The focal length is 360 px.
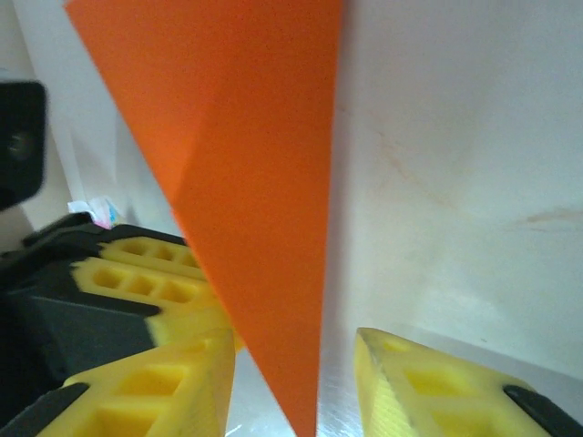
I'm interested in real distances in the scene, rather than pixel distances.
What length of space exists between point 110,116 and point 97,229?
0.191 m

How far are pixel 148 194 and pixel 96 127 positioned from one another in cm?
12.2

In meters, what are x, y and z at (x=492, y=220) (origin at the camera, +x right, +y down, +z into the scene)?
(0.051, 0.001, 0.089)

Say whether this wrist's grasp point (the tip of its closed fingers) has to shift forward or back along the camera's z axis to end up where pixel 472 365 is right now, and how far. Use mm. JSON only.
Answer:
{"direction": "back", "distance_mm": 23}

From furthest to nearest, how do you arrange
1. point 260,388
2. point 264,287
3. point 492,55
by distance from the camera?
point 260,388 > point 264,287 > point 492,55

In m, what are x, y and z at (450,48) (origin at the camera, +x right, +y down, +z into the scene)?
(0.039, -0.041, 0.086)

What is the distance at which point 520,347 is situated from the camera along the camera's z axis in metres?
0.092

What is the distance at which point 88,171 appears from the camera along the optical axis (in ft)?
1.383

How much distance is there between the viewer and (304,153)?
0.111 meters

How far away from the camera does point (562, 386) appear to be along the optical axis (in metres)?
0.086

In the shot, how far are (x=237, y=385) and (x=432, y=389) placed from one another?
0.661ft

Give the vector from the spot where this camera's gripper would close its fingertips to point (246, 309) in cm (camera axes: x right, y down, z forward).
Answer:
(-1.6, -0.2, 2.8)

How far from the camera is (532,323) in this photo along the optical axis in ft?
0.288

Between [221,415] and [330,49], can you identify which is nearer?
[221,415]

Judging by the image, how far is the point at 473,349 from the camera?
102 millimetres

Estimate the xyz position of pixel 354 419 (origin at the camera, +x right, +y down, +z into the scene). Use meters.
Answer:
(0.028, 0.087, 0.153)

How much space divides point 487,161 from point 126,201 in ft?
1.042

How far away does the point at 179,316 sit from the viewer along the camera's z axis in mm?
110

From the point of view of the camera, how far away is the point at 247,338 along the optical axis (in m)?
0.125

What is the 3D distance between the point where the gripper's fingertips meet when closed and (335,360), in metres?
0.068

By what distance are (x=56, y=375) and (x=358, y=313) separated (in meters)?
0.107

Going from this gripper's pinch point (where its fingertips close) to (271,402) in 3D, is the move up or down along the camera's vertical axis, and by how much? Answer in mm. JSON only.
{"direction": "down", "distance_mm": 76}

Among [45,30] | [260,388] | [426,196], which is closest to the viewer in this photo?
[426,196]

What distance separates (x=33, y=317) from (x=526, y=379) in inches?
5.64

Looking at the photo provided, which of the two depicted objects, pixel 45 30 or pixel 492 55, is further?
pixel 45 30

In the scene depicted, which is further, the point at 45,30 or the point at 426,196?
the point at 45,30

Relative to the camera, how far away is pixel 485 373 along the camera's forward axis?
0.067 meters
